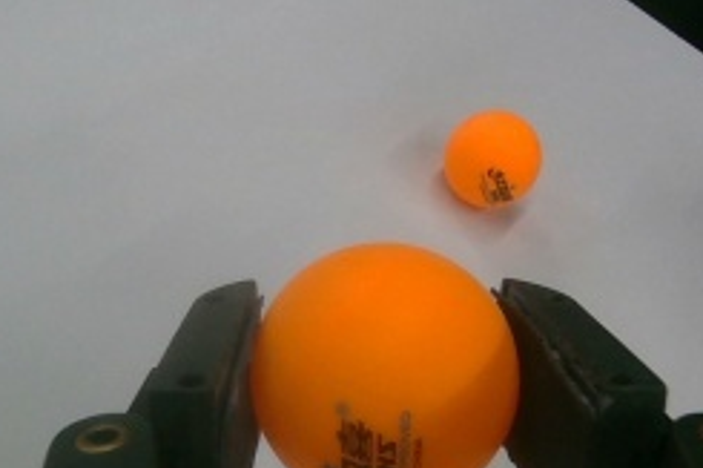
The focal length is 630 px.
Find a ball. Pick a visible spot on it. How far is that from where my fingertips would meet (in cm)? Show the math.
Where the fingertips would meet: at (372, 334), depth ≈ 11.4 cm
Ball: at (383, 357), depth ≈ 6.9 cm
Forward = object depth − fingertip depth = 6.9 − 11.4 = -4.5 cm
Right of the fingertips ≈ -0.3 cm
Down from the fingertips ≈ 0.0 cm
Distance = √(forward² + right² + down²) = √((-4.5)² + (-0.3)² + 0.0²) = 4.5 cm
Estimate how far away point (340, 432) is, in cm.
7.1
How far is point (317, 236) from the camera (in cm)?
23.9
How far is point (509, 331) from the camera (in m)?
0.082
